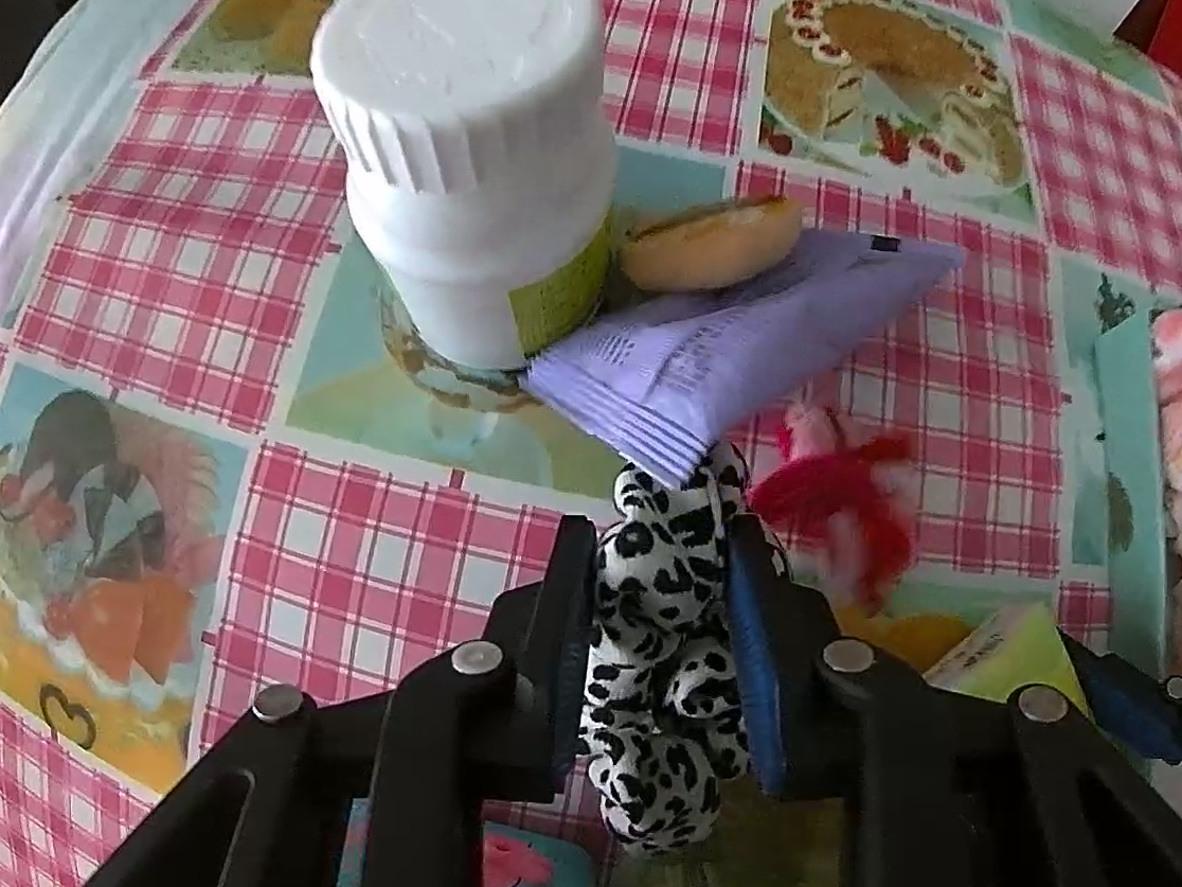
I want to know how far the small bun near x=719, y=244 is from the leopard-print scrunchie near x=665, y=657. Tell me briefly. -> Roughly 9.7 cm in a straight line.
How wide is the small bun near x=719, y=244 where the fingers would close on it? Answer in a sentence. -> That'd be about 2.1 cm.
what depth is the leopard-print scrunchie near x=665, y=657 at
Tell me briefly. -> Depth: 11.9 cm.
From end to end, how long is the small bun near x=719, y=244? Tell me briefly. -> 5.1 cm.
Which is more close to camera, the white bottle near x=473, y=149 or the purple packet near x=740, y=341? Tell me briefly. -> The white bottle.
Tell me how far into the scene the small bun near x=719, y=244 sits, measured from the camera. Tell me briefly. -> About 15.9 cm from the camera.
